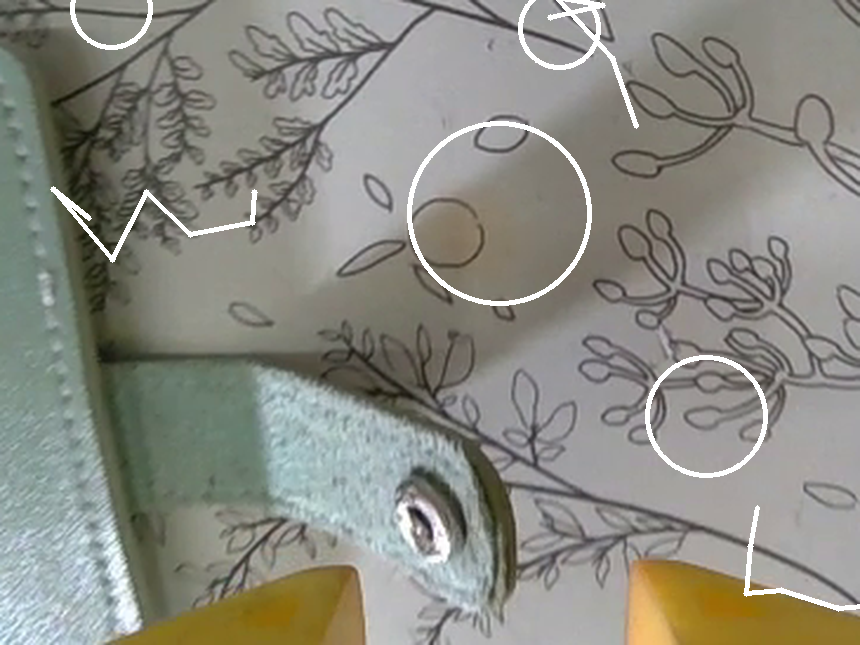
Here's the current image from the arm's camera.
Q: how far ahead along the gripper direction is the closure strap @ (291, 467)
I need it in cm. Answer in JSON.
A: {"answer_cm": 3}
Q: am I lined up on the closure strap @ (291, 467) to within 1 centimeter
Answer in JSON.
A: {"answer": false}
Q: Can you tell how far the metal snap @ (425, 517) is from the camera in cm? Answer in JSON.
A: {"answer_cm": 10}
